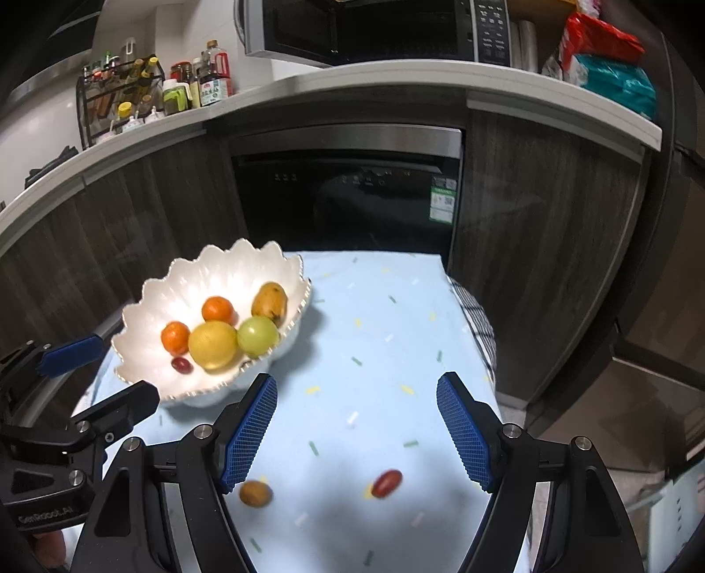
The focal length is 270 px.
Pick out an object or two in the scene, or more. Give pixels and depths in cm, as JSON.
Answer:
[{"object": "red date", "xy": [387, 482], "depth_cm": 18.3}, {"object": "dark dishwasher", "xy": [347, 194], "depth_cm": 52.5}, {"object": "small table", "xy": [388, 318], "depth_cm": 34.9}, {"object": "yellow lemon", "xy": [213, 344], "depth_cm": 26.2}, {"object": "small brown fruit", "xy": [255, 493], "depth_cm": 17.1}, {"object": "white scalloped bowl", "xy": [146, 300], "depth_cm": 32.0}]

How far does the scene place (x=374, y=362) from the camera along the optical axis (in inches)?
11.72

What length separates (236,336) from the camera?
28.6 centimetres

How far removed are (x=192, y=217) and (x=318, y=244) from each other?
14.25 inches

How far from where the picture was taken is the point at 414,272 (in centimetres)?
41.4

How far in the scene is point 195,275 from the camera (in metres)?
0.38

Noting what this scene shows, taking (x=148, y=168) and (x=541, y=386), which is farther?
(x=541, y=386)

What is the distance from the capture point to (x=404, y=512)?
0.17 m

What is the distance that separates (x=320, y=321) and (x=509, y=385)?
1.839 ft

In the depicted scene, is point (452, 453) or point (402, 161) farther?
point (402, 161)

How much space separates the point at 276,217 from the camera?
668mm

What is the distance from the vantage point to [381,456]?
0.21 meters

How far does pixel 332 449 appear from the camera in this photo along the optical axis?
22.3 centimetres

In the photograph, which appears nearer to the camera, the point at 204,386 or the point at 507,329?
the point at 204,386

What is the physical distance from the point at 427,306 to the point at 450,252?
7.47 inches

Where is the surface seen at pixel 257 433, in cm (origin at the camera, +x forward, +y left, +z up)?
(9.0, 3.8, -5.0)

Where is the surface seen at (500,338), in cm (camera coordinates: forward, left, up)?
(54.8, -32.5, -7.8)

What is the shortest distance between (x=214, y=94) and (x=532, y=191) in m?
0.83
